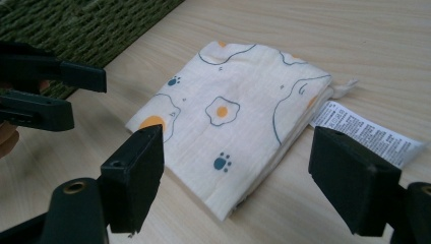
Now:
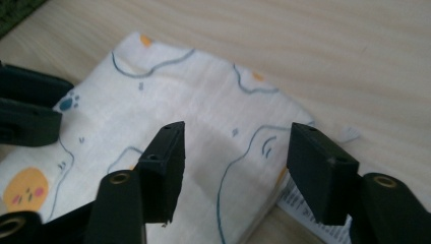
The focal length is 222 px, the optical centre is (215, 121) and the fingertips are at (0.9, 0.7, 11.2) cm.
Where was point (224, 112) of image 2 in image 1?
[274, 77]
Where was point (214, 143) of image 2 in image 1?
[270, 93]
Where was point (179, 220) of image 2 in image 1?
[250, 130]
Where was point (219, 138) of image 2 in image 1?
[272, 90]
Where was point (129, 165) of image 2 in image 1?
[217, 107]
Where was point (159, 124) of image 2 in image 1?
[235, 85]
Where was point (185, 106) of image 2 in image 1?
[250, 75]
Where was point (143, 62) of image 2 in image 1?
[223, 54]
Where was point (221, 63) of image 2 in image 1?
[272, 50]
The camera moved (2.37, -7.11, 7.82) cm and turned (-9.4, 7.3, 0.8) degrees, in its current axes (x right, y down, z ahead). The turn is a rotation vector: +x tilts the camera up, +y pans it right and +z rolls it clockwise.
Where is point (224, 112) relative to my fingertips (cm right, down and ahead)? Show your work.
In image 1: (274, 77)
Lens distortion: small
Without the rotation = (274, 77) rotated by (9.4, -7.3, -0.8) degrees = (246, 38)
Parallax in y = 38 − 112 = -74 px
Pixels from centre = 38 − 121 = -83 px
Depth = (focal length × move down − pixels from centre × move ahead) / parallax = (222 × (-7.11) − (-83) × 7.82) / (-74) = (-1578.42 − (-649.06)) / (-74) = -929.36 / (-74) = 12.6 cm
Right of the camera = (x − centre x) × depth / focal length = (224 − 215) × 12.6 / 222 = 0.5 cm
Down from the camera = (y − centre y) × depth / focal length = (112 − 121) × 12.6 / 222 = -0.5 cm
From the fingertips = (right, down, depth) − fingertips = (0.5, -0.5, 12.6) − (0.9, 0.7, 11.2) = (-0.4, -1.2, 1.4) cm
Between the fingers? no
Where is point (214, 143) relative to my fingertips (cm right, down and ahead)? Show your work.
In image 1: (270, 93)
Lens distortion: small
Without the rotation = (270, 93) rotated by (9.4, -7.3, -0.8) degrees = (241, 55)
Parallax in y = 55 − 143 = -88 px
Pixels from centre = 55 − 121 = -66 px
Depth = (focal length × move down − pixels from centre × move ahead) / parallax = (222 × (-7.11) − (-66) × 7.82) / (-88) = (-1578.42 − (-516.12)) / (-88) = -1062.3 / (-88) = 12.1 cm
Right of the camera = (x − centre x) × depth / focal length = (214 − 215) × 12.1 / 222 = -0.1 cm
Down from the camera = (y − centre y) × depth / focal length = (143 − 121) × 12.1 / 222 = 1.2 cm
From the fingertips = (right, down, depth) − fingertips = (-0.1, 1.2, 12.1) − (0.9, 0.7, 11.2) = (-1.0, 0.5, 0.9) cm
Between the fingers? maybe
